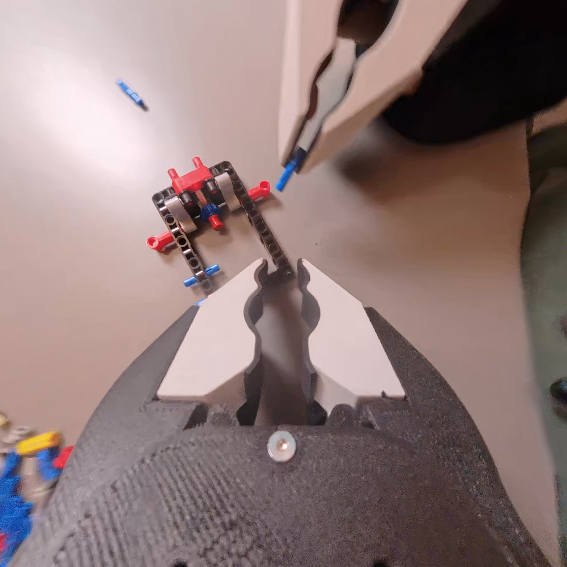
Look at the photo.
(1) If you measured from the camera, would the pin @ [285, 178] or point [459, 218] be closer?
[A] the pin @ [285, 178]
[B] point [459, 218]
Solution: [A] the pin @ [285, 178]
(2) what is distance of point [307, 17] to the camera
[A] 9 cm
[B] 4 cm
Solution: [A] 9 cm
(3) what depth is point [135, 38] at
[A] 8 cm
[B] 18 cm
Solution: [B] 18 cm
